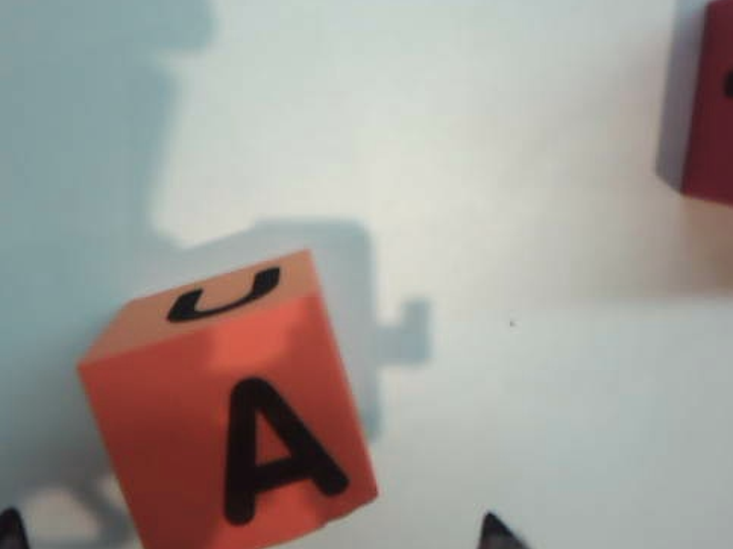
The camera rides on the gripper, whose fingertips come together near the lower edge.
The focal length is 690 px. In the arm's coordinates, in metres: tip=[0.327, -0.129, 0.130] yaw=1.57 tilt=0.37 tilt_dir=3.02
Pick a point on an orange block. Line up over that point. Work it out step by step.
Orange block: pixel (225, 411)
Where the gripper would land: (261, 409)
Error right in the image ~ -0.007 m
Error up in the image ~ 0.000 m
Image right, in the arm's axes = (cos(yaw), sin(yaw)) = (cos(1.57), sin(1.57)) = (0.001, 1.000)
Image up, in the arm's axes = (-sin(yaw), cos(yaw)) = (-1.000, 0.001)
Move = error right * image right + error up * image up = -0.007 * (0.001, 1.000) + 0.000 * (-1.000, 0.001) = (0.000, -0.007) m
New position = tip + move = (0.327, -0.129) + (0.000, -0.007) = (0.327, -0.136) m
Length of the move = sqrt(0.000**2 + (-0.007)**2) = 0.007 m
Lined up before moving (within 0.02 m)? 0.007 < 0.02, so yes
